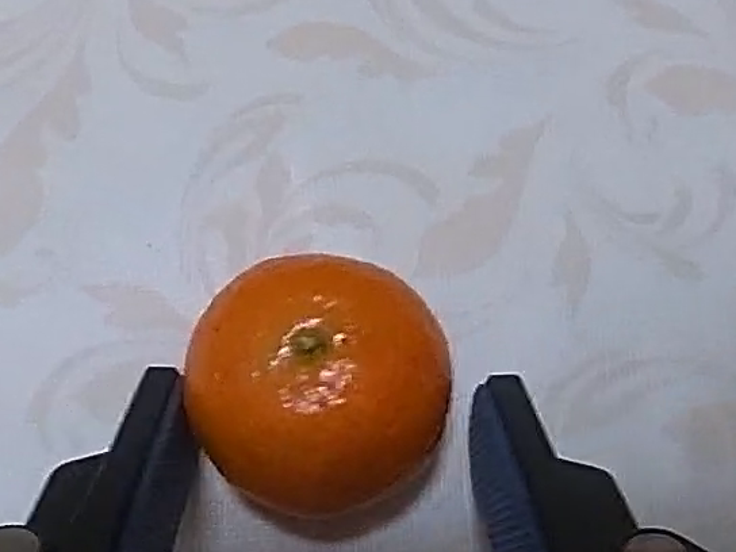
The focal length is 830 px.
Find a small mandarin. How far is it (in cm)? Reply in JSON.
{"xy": [318, 403], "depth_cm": 10.0}
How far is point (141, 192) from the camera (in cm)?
14.4
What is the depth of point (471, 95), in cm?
15.6
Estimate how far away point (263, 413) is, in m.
0.101
